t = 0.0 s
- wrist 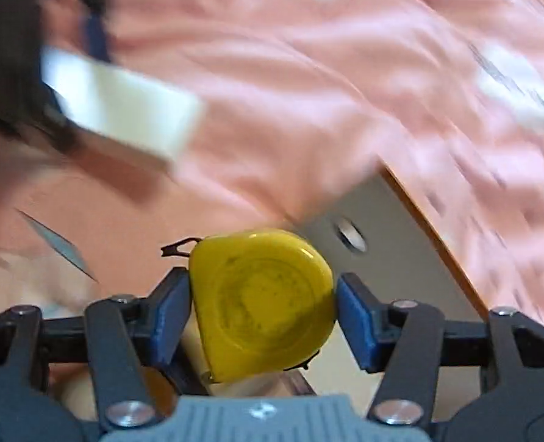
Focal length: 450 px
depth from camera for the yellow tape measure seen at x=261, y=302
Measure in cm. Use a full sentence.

The camera sees the yellow tape measure seen at x=261, y=302 at a depth of 13.9 centimeters.

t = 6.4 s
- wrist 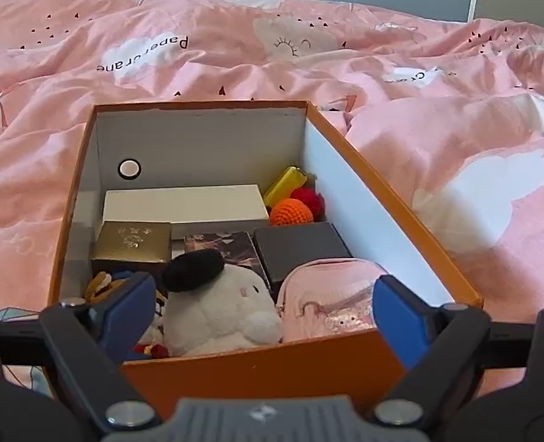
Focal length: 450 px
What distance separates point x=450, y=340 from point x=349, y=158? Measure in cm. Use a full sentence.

As the crow flies, point x=450, y=340 to point x=349, y=158 is 29.7 centimeters.

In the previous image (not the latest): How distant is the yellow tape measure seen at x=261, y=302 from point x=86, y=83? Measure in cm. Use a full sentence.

The straight-line distance between point x=86, y=83 and the yellow tape measure seen at x=261, y=302 is 19.6 centimeters.

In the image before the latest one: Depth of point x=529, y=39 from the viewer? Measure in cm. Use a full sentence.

The estimated depth of point x=529, y=39 from the camera is 54.3 centimeters.

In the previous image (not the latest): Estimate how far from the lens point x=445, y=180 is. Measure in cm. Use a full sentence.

The depth of point x=445, y=180 is 39.7 centimeters.

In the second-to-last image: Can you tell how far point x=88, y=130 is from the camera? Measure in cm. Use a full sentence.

The z-distance from the camera to point x=88, y=130 is 25.7 centimeters.

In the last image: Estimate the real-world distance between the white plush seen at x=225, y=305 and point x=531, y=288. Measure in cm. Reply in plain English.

Straight-line distance, the white plush seen at x=225, y=305 to point x=531, y=288: 19.1 centimeters.

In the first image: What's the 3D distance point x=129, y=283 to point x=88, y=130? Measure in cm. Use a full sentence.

Point x=129, y=283 and point x=88, y=130 sit about 10.2 centimeters from each other.

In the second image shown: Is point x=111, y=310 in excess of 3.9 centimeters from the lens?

Yes.

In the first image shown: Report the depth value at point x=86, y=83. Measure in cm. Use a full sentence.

Point x=86, y=83 sits 25.7 centimeters from the camera.

